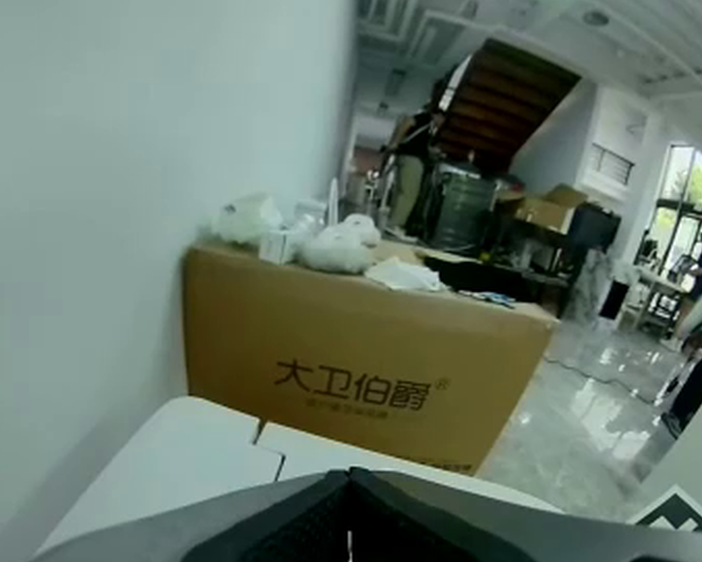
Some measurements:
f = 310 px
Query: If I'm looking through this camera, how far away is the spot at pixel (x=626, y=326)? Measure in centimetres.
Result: 347.2
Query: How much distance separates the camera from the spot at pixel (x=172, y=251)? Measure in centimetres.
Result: 55.6
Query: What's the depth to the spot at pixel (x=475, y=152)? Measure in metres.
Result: 4.242
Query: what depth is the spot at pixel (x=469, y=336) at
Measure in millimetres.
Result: 619
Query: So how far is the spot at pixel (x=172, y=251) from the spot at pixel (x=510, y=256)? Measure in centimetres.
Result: 342.0
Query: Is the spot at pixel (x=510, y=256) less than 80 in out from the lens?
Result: No.
